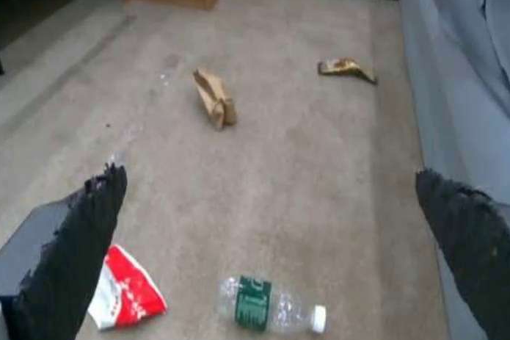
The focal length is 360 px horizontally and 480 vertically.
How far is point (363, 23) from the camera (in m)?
1.501
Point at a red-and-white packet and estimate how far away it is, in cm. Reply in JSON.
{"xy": [126, 298], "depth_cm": 59.9}
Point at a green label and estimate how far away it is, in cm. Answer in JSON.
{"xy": [254, 292], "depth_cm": 58.3}
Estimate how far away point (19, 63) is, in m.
1.201
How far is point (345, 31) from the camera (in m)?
1.441
